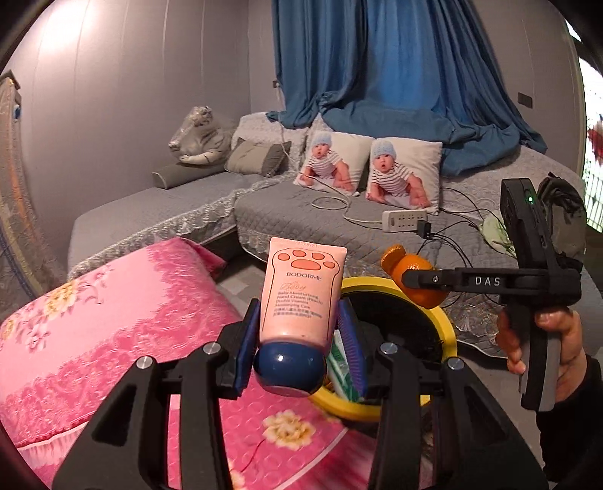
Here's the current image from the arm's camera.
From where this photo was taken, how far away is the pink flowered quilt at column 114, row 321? 28.5 centimetres.
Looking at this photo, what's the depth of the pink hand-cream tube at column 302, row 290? 11.5 centimetres.
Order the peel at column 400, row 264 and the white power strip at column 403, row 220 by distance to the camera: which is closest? The peel.
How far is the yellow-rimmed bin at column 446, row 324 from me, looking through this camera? 32.0 centimetres.
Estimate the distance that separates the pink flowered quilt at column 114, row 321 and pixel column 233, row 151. 180.1 centimetres.
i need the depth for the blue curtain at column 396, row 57 107.4 centimetres.
